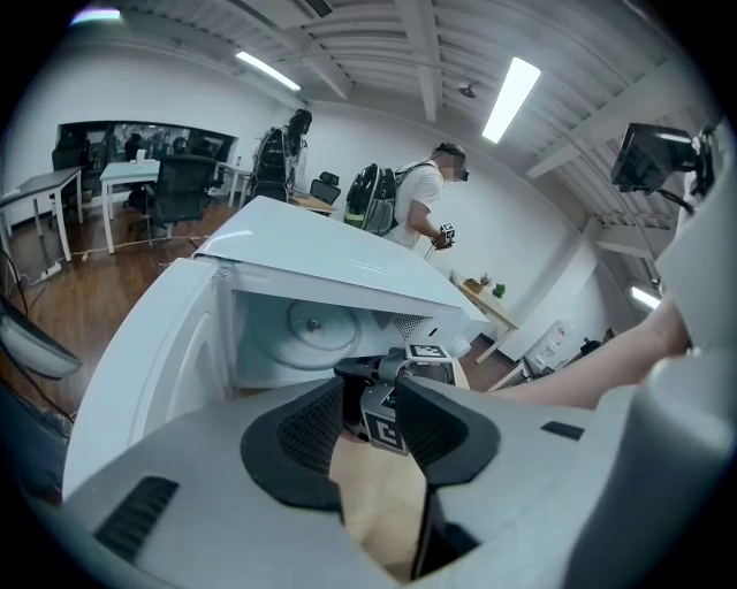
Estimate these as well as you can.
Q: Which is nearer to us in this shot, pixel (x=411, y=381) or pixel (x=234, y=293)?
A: pixel (x=411, y=381)
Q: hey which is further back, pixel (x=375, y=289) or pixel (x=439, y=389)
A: pixel (x=375, y=289)
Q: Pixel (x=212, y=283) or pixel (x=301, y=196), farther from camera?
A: pixel (x=301, y=196)
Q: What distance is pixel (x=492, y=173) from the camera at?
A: 195.0 cm
